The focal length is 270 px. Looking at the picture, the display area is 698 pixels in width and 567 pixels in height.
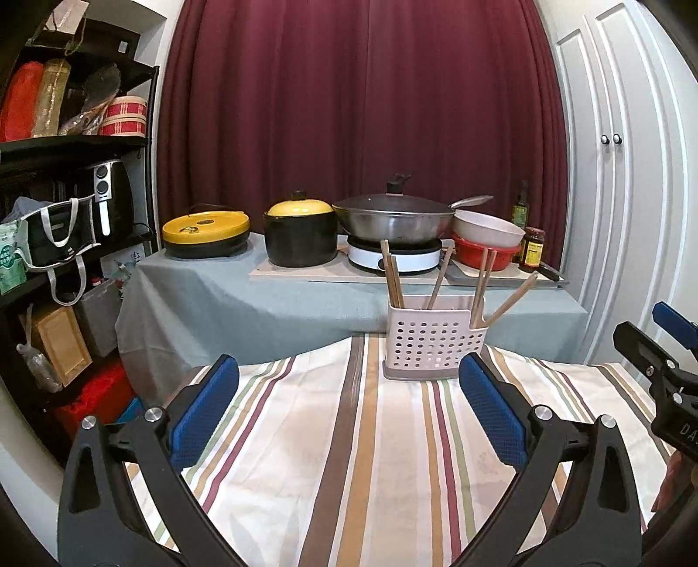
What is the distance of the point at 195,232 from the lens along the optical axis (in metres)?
0.655

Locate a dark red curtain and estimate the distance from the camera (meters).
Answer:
(358, 109), 0.881 meters

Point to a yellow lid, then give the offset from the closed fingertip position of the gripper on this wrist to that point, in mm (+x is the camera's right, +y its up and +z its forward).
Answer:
(300, 208), offset (-128, 227, 546)

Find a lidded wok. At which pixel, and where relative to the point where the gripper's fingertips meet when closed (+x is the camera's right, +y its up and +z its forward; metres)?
(395, 215), offset (0.098, 0.178, 0.433)

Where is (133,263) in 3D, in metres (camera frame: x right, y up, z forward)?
(-0.849, 0.071, 0.800)

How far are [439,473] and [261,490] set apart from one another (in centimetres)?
23.3

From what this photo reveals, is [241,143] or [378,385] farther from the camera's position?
[241,143]

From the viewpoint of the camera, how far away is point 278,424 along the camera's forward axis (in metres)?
0.363

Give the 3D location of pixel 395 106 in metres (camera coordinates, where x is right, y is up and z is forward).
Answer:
(0.175, 0.665, 0.855)

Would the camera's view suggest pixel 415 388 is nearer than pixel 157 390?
Yes

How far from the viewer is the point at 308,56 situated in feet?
2.561

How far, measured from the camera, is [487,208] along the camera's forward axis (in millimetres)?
979

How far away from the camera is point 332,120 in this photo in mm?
919

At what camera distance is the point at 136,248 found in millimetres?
809

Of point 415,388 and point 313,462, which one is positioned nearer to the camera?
point 313,462

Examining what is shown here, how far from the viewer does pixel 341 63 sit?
2.666ft

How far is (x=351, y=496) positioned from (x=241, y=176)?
1114mm

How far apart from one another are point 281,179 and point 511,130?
0.983 meters

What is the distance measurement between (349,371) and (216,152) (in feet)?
3.449

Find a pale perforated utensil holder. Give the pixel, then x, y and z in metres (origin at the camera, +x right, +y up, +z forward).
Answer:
(433, 344), at (0.145, -0.108, 0.439)

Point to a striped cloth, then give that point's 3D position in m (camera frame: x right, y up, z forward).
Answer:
(349, 457), at (-0.001, -0.241, 0.312)

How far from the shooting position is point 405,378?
46.3 cm
